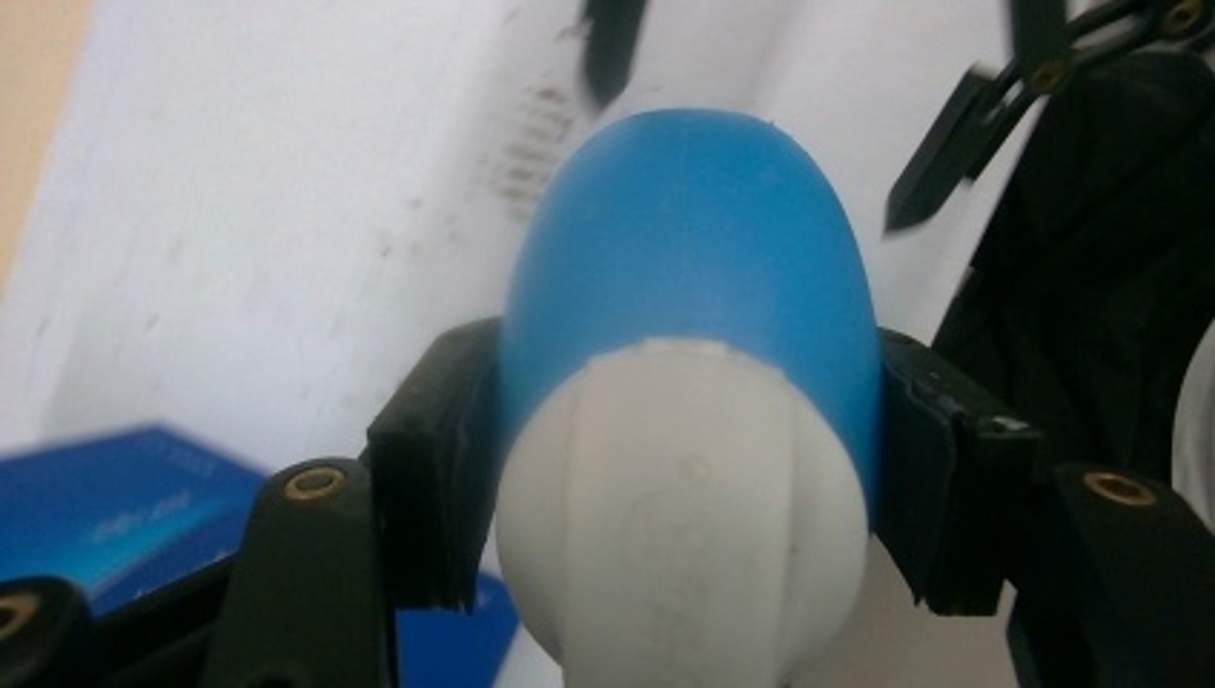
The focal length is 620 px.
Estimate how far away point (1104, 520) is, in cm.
6.4
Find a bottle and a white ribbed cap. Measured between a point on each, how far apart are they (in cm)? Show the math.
Bottle: pixel (689, 273), depth: about 7.6 cm
White ribbed cap: pixel (680, 517), depth: about 6.0 cm
Offset across the image: about 2.6 cm
Depth offset = 7.6 - 6.0 = 1.6 cm
Straight-line distance = sqrt(offset across the image^2 + depth offset^2) = sqrt(2.6^2 + 1.6^2) = 3.1 cm
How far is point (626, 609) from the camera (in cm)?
6.1
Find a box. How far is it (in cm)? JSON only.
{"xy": [116, 517], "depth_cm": 27.3}
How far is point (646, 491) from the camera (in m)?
0.061
